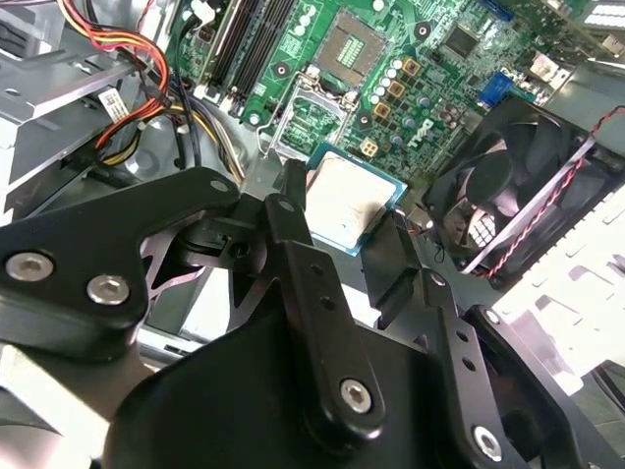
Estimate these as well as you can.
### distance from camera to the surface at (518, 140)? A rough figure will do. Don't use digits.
twenty-three centimetres

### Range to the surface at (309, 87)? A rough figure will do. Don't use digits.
twenty-nine centimetres

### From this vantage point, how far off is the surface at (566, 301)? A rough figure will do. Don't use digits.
forty-three centimetres

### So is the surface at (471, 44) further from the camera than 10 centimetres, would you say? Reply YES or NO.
YES

